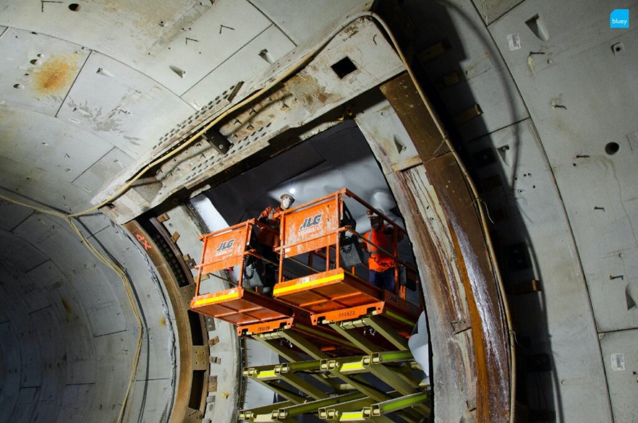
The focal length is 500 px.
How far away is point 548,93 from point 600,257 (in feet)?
4.32

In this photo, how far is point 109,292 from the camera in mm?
9000

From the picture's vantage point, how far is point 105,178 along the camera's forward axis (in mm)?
7000

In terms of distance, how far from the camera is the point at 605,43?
360 cm

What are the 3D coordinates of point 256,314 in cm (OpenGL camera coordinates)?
(-82, -134, -652)

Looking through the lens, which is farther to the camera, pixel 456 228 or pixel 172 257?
pixel 172 257

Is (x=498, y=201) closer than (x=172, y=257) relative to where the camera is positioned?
Yes

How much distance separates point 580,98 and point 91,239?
7313 mm

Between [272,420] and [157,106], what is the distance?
4.17 meters

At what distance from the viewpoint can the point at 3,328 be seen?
11805mm

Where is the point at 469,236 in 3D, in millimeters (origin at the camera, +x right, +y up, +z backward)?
(1267, -212, -4211)

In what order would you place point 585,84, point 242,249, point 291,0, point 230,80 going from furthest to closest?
point 242,249
point 230,80
point 291,0
point 585,84

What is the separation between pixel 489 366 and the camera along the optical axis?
4.05 m

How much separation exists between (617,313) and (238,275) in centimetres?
498

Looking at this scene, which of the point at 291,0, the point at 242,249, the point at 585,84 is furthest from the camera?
the point at 242,249

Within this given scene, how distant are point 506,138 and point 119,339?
8.04 metres

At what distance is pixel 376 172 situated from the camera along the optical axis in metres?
6.87

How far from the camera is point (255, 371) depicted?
6930 millimetres

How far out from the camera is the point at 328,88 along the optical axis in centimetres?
460

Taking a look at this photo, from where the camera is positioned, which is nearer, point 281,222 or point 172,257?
point 281,222

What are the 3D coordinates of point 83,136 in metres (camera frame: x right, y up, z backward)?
(-3.03, 0.96, -6.45)

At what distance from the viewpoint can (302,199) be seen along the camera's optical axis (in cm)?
746

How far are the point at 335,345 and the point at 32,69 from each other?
5.42 m
